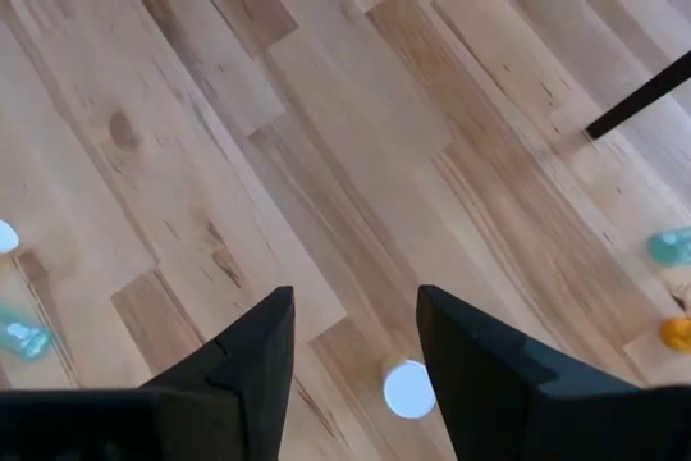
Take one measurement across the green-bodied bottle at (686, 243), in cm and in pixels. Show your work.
Physical size ~ 2.3 cm
Edges: (685, 228), (688, 263)
Size in pixels = sqrt((688 - 685)**2 + (263 - 228)**2) = 35 px
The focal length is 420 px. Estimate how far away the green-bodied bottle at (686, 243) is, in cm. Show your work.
Depth = focal length * physical size / size in pixels = 420 * 2.3 / 35 = 27.6 cm
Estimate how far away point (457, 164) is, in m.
0.29
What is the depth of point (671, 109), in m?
0.28
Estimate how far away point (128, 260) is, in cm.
29.0
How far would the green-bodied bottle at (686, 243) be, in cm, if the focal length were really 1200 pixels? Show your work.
Depth = focal length * physical size / size in pixels = 1200 * 2.3 / 35 = 78.9 cm
